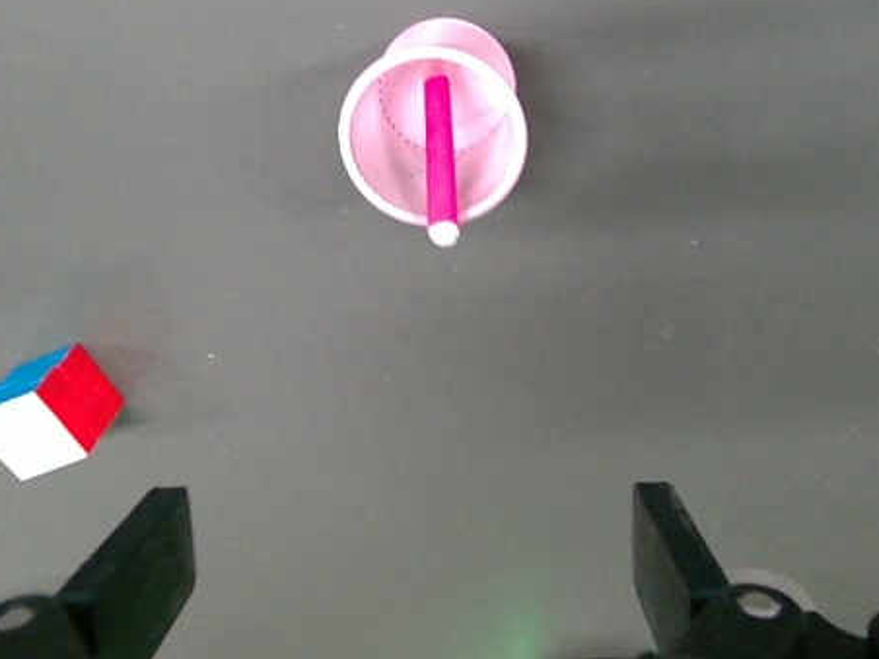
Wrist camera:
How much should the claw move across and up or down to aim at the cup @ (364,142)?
left: 4.1cm, up: 9.7cm
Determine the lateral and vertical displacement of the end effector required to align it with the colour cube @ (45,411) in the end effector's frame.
left: 27.0cm, down: 7.5cm
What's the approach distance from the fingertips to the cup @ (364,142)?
23.8cm
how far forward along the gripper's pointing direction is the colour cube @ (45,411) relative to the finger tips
33.1cm
